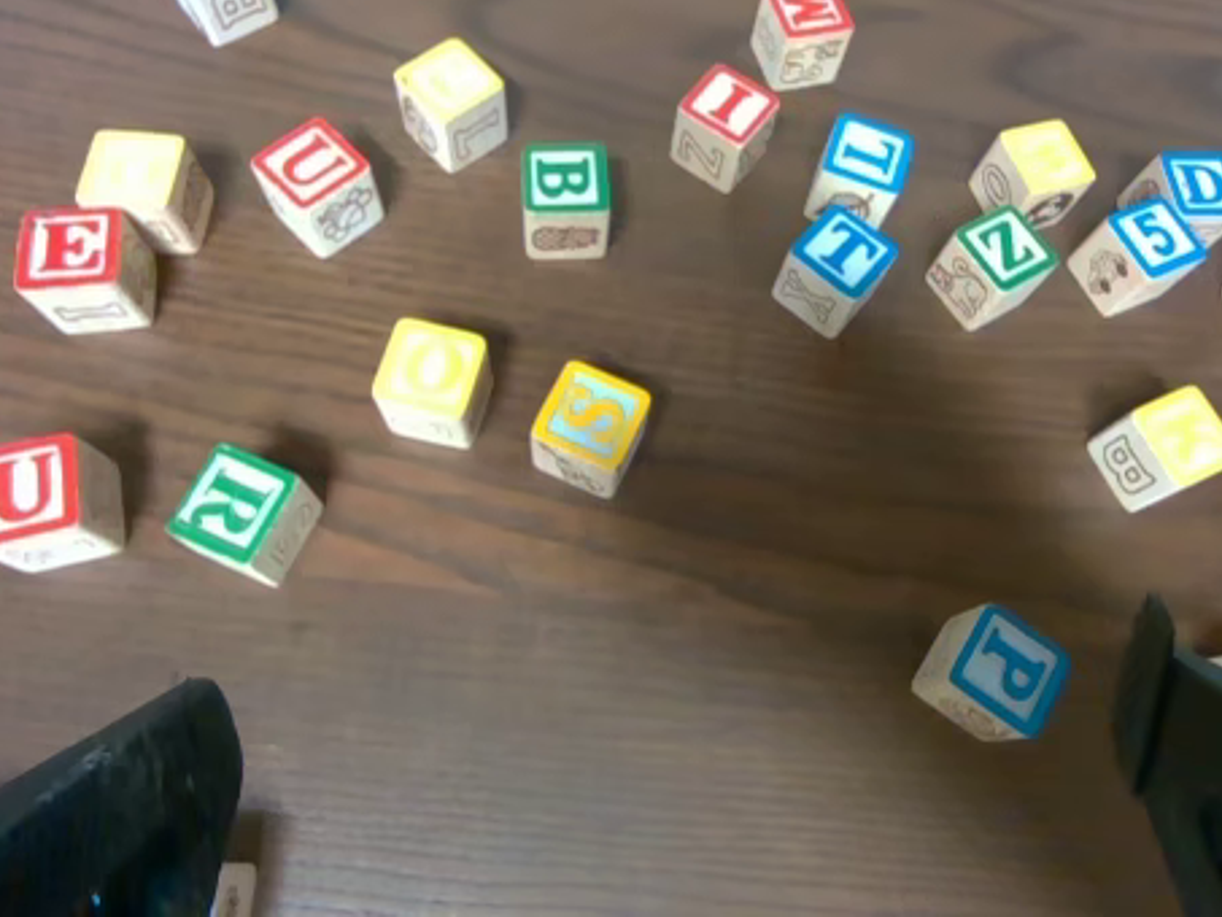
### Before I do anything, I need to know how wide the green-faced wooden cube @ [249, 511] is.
3.5 centimeters

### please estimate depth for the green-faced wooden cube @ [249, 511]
25.4 centimeters

